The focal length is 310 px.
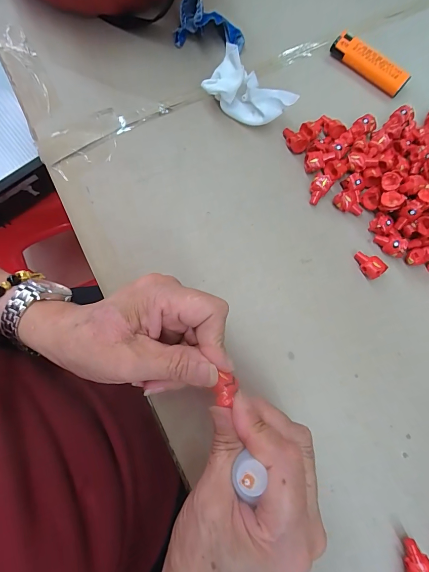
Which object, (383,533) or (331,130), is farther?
(331,130)

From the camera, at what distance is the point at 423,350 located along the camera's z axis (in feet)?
0.827

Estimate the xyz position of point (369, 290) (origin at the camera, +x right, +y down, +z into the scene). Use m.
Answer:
(0.131, 0.004, 0.265)

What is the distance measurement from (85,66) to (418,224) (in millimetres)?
354

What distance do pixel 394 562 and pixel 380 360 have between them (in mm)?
136

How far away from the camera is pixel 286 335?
255mm

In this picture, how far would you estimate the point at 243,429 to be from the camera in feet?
0.566

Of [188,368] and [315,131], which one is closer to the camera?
[188,368]

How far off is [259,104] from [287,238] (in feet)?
0.397

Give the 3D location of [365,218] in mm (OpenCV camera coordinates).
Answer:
(135, -60, 279)

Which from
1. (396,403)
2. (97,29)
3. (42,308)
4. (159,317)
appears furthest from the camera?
(97,29)

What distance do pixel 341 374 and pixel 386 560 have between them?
125 millimetres

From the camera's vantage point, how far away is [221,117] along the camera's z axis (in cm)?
30.1

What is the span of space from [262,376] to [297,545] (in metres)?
0.111

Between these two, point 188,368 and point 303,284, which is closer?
point 188,368

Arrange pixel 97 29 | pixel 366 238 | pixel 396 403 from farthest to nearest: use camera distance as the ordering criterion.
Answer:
pixel 97 29, pixel 366 238, pixel 396 403

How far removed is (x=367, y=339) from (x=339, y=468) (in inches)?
3.94

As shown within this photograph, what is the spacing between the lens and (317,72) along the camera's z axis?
0.315 metres

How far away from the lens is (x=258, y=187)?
28.4 centimetres

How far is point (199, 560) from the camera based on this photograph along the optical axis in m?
0.160

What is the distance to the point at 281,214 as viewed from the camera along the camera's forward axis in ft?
0.917

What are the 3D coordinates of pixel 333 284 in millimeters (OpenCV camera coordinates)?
(101, -2, 266)

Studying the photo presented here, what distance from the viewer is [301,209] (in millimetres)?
281
